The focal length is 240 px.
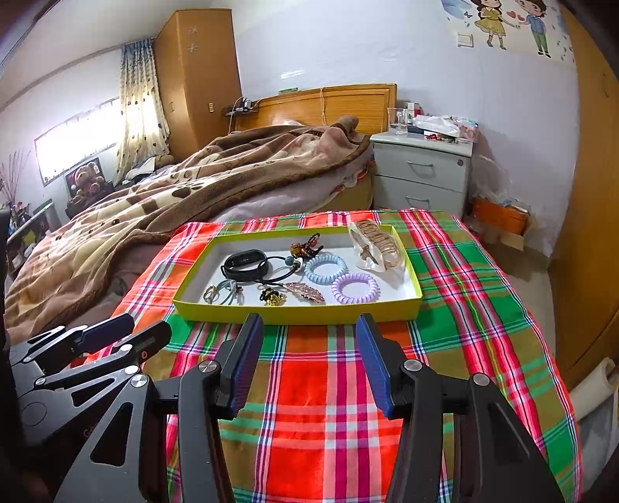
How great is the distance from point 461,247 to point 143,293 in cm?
50.3

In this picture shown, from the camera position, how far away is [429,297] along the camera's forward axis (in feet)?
0.836

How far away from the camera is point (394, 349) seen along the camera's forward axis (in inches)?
3.38

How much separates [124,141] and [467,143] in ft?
8.874

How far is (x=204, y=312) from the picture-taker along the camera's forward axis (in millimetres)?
244

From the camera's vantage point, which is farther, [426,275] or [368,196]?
[368,196]

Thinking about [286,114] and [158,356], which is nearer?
[158,356]

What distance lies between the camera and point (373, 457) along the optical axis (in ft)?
0.412

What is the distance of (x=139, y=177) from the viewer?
71.24 inches

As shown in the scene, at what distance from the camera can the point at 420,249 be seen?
1.093 feet

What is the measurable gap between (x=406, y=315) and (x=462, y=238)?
211 mm

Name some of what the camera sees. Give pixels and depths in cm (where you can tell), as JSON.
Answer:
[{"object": "yellow-green tray", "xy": [294, 312], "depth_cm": 23.0}, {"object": "plaid cloth", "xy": [333, 388], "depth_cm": 18.2}, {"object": "black wristband", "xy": [245, 263], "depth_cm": 34.1}, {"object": "pink sparkly clip", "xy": [306, 292], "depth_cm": 27.6}, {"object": "blue coil hair tie", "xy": [325, 269]}, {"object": "purple coil hair tie", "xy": [355, 288]}]

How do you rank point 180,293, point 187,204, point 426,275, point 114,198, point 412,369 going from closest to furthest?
point 412,369 < point 180,293 < point 426,275 < point 187,204 < point 114,198

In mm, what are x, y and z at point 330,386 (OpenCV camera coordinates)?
(18, 116, 184)

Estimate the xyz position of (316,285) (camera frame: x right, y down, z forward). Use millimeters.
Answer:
(8, 42, 293)

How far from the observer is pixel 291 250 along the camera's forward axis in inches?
13.00

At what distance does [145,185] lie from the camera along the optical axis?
1110mm

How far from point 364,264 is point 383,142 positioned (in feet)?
2.350
